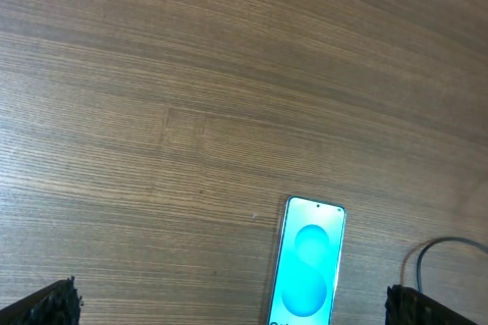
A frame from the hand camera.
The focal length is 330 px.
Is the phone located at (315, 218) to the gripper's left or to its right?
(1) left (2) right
(2)
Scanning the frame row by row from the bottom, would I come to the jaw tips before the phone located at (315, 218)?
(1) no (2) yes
(2)
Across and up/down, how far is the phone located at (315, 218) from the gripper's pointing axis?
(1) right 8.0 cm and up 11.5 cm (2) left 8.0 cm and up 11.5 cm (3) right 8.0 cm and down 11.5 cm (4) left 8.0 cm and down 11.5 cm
(3)
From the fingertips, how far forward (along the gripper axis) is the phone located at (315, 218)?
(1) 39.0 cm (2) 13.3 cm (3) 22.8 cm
(3)
